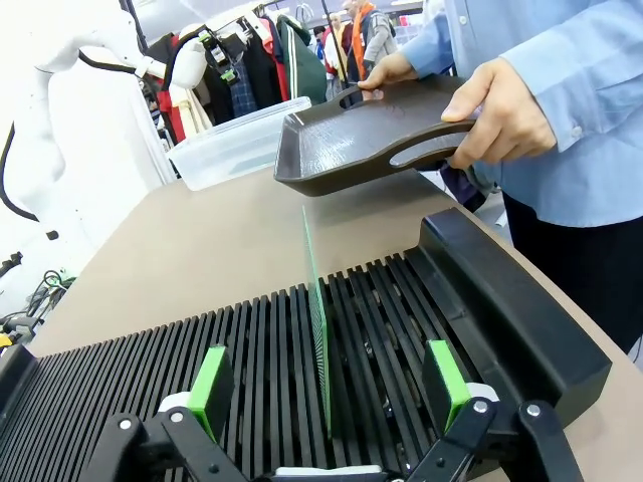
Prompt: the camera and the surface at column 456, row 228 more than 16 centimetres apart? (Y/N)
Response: Y.

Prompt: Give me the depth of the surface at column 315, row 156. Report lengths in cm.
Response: Roughly 49 centimetres.

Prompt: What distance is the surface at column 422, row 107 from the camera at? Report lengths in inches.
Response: Roughly 19 inches.

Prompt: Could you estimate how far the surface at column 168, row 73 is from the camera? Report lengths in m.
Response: Roughly 0.73 metres.

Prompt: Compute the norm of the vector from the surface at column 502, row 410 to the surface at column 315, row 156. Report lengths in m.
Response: Roughly 0.44 metres.

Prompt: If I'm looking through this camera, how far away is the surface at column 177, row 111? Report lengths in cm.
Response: Roughly 183 centimetres.

